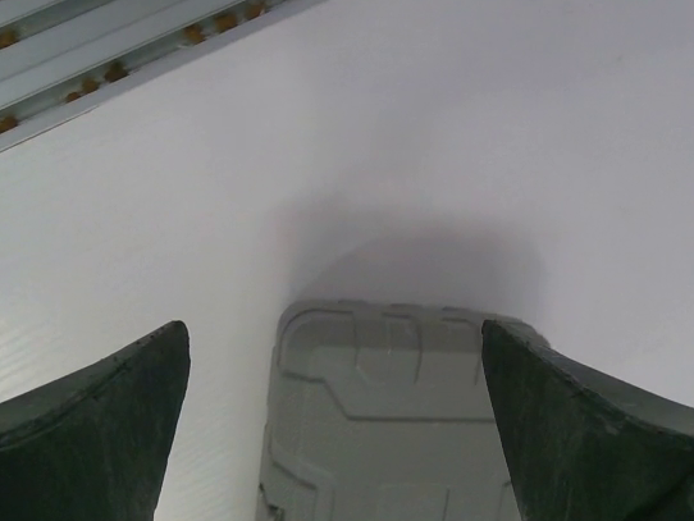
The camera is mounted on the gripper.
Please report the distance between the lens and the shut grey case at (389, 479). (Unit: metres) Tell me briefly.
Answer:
Looks like 0.200 metres.
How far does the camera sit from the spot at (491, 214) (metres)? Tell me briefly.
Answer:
0.248 metres, roughly.
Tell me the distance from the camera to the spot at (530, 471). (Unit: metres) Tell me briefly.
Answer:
Depth: 0.112 metres.
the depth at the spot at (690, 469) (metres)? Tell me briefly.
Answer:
The spot at (690, 469) sits about 0.061 metres away.
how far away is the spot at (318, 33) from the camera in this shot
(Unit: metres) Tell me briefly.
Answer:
0.218 metres or so.
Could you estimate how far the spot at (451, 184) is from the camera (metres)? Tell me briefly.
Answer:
Its depth is about 0.241 metres.
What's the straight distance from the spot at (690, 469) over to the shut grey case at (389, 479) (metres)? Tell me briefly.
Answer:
approx 0.155 metres
